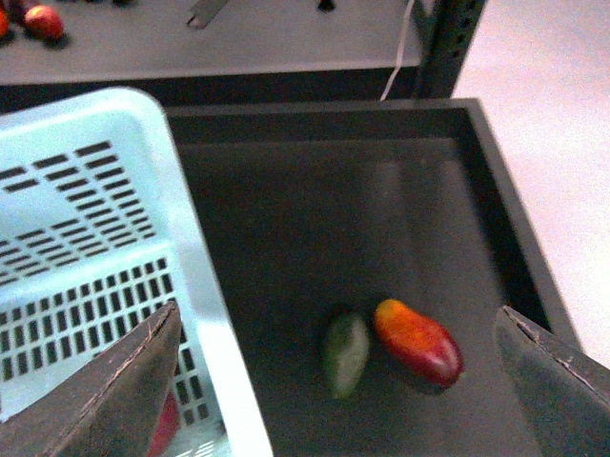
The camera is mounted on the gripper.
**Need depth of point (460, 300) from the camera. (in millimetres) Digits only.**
525

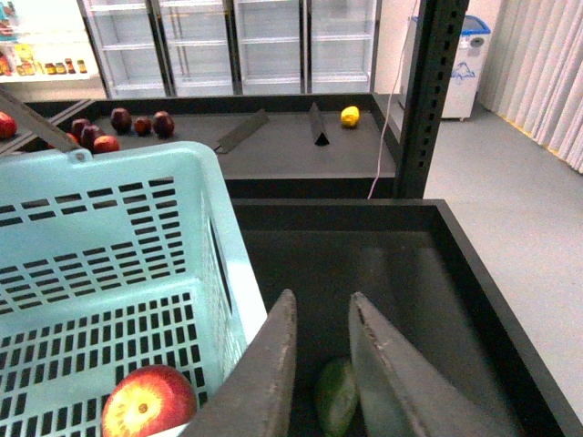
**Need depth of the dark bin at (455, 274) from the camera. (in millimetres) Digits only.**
672

